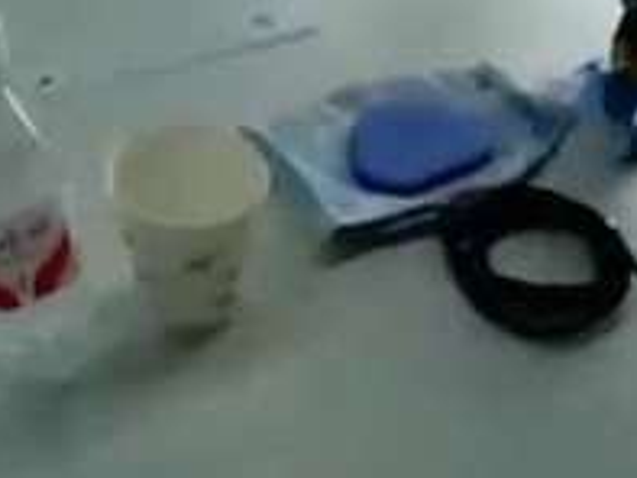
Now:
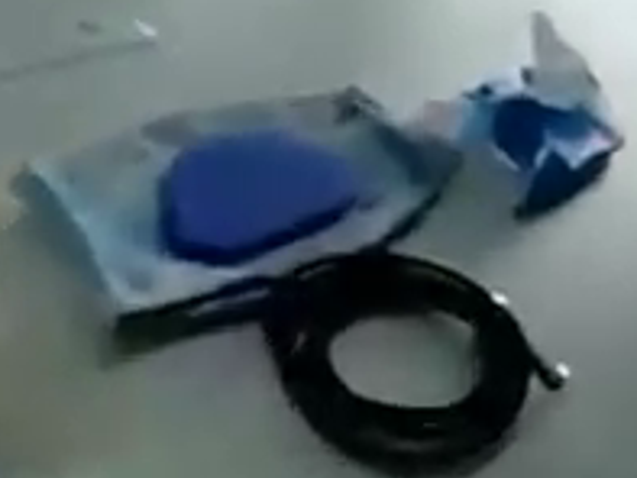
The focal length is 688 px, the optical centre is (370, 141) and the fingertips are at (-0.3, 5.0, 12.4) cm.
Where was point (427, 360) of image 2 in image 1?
[559, 259]
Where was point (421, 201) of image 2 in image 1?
[546, 150]
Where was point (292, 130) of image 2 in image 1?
[443, 97]
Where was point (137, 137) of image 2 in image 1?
[323, 104]
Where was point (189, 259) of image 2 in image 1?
[377, 192]
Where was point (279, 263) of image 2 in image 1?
[444, 194]
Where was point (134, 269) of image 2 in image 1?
[339, 198]
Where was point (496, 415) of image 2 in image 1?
[609, 300]
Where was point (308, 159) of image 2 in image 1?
[459, 119]
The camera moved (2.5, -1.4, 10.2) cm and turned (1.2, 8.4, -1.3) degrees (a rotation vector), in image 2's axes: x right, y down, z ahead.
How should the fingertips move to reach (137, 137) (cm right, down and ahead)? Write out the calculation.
Match in image 1: (323, 104)
Lens distortion: too large to triangulate
Depth by eye ~ 34.1 cm
Right of the camera ~ -12.0 cm
Down from the camera ~ -0.2 cm
Offset = (right, down, depth) - fingertips = (-12.0, -0.2, 34.1) - (-0.3, 5.0, 12.4) = (-11.7, -5.2, 21.7) cm
Between the fingers? no
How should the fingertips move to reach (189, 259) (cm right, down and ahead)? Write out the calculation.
Match in image 1: (377, 192)
Lens distortion: too large to triangulate
Depth by eye ~ 28.8 cm
Right of the camera ~ -7.9 cm
Down from the camera ~ 5.1 cm
Offset = (right, down, depth) - fingertips = (-7.9, 5.1, 28.8) - (-0.3, 5.0, 12.4) = (-7.6, 0.1, 16.4) cm
Between the fingers? no
